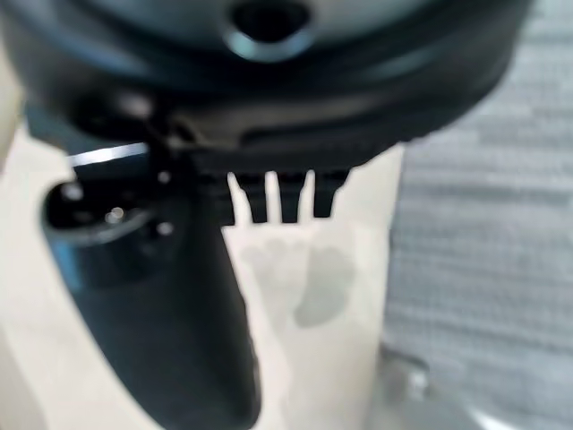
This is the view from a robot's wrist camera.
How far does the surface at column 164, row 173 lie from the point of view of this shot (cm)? About 6.0 cm.
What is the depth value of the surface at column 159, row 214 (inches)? About 2.4 in.
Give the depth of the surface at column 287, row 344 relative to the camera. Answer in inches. About 8.5 in.
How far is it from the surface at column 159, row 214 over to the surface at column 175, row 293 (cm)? About 2.0 cm.
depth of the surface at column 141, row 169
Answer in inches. About 2.2 in.
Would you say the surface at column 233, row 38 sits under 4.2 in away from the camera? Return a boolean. True
